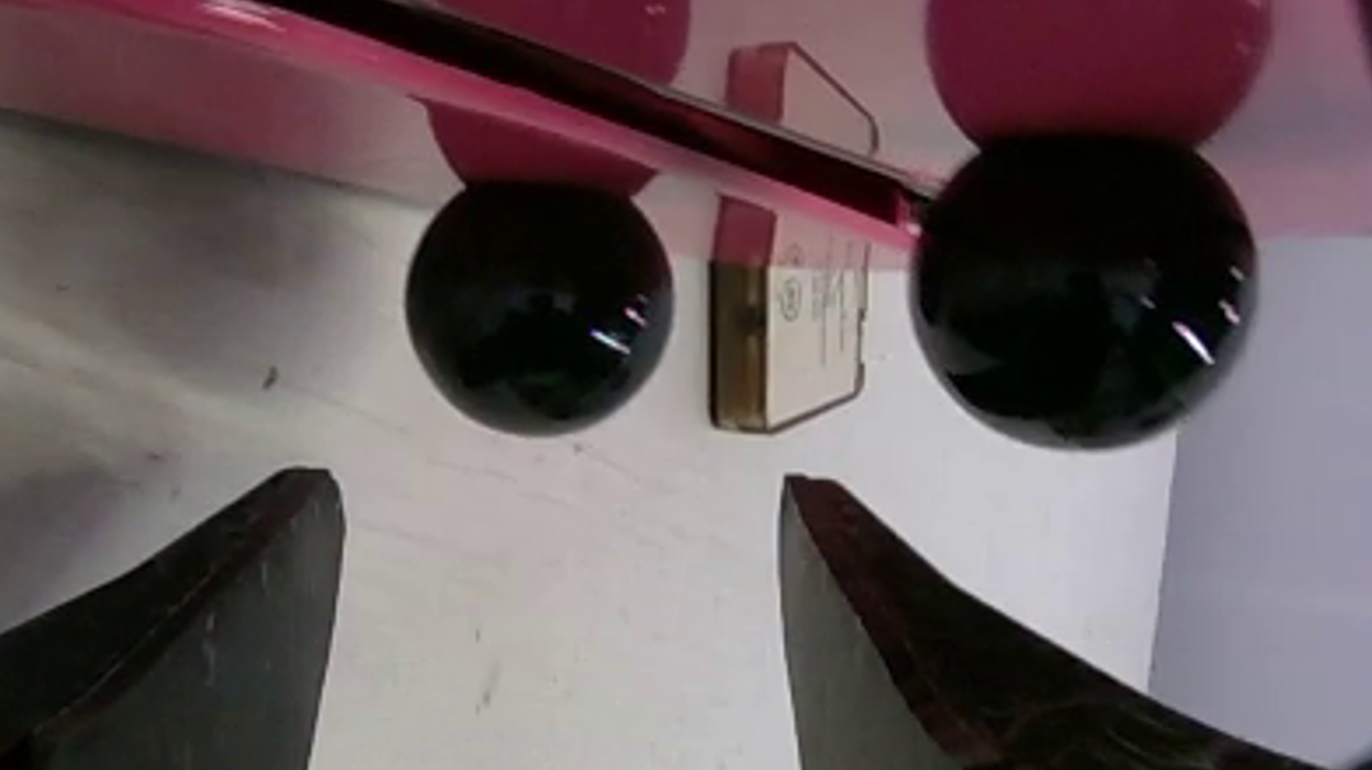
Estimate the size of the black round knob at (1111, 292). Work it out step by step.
Actual span ≈ 2.6 cm
Endpoints: (915, 292), (1254, 292)
Apparent span = 1254 − 915 = 339 px
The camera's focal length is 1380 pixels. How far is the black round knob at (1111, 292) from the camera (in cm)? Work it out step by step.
Distance from the camera = focal length × actual span / apparent span = 1380 × 2.6 / 339 = 10.6 cm
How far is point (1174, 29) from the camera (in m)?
0.084
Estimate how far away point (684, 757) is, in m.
0.275
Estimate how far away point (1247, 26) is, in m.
0.082
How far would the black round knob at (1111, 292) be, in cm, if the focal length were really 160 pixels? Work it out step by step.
Distance from the camera = focal length × actual span / apparent span = 160 × 2.6 / 339 = 1.2 cm
